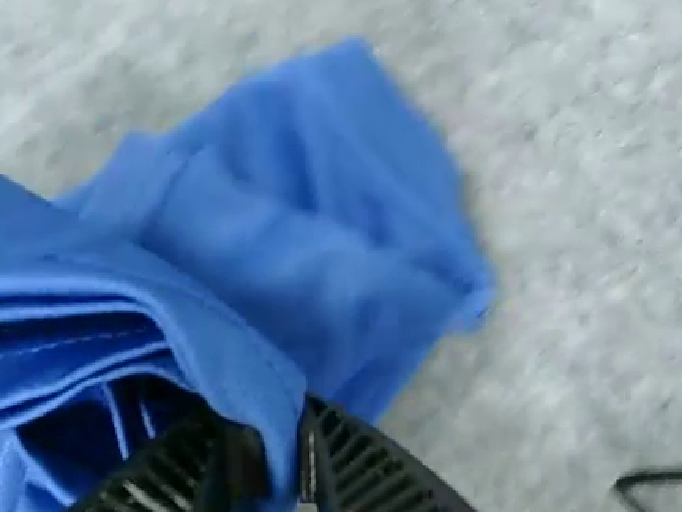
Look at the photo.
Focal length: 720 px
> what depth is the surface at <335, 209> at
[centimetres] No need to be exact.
Around 20 cm
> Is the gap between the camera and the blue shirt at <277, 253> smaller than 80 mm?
No
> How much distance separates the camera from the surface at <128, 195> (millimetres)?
Around 187 mm
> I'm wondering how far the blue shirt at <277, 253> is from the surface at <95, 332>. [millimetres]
Around 60 mm
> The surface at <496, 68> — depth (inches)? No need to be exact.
Around 10 in
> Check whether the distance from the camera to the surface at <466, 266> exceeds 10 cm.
Yes
